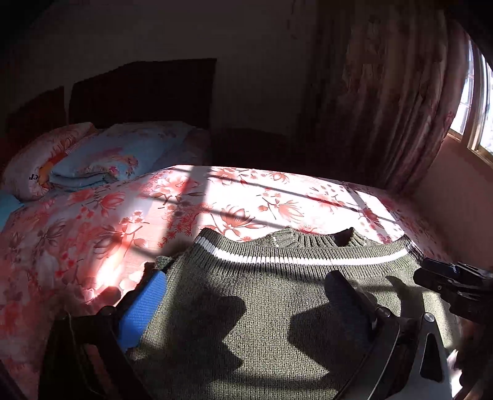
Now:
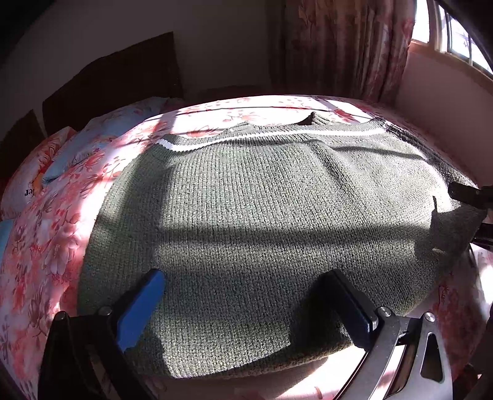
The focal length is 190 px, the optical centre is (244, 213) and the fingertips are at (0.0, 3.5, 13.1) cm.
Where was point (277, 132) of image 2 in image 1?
[320, 260]
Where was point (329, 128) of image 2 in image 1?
[364, 253]
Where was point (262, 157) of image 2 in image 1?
[308, 302]
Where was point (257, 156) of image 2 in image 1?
[303, 299]
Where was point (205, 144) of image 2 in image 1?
[250, 260]
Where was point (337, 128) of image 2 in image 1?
[370, 252]
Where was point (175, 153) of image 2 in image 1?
[216, 260]
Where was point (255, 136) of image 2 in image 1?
[301, 264]
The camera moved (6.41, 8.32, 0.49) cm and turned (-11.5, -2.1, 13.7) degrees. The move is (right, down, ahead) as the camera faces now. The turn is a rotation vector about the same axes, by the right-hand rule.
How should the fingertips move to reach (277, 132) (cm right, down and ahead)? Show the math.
In image 1: (320, 260)
Lens distortion: too large to triangulate
Depth by eye ~ 20.1 cm
Right of the camera ~ 3.7 cm
Down from the camera ~ -9.3 cm
From the fingertips = (right, down, depth) - fingertips = (3.7, -9.3, 20.1) - (0.0, 3.5, 13.1) = (3.7, -12.8, 7.0) cm
Is that point where the fingertips would close? no
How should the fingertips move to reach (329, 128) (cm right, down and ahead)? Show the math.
In image 1: (364, 253)
Lens distortion: too large to triangulate
Depth by eye ~ 21.5 cm
Right of the camera ~ 11.3 cm
Down from the camera ~ -11.3 cm
From the fingertips = (right, down, depth) - fingertips = (11.3, -11.3, 21.5) - (0.0, 3.5, 13.1) = (11.3, -14.8, 8.4) cm
Is that point where the fingertips would close? no
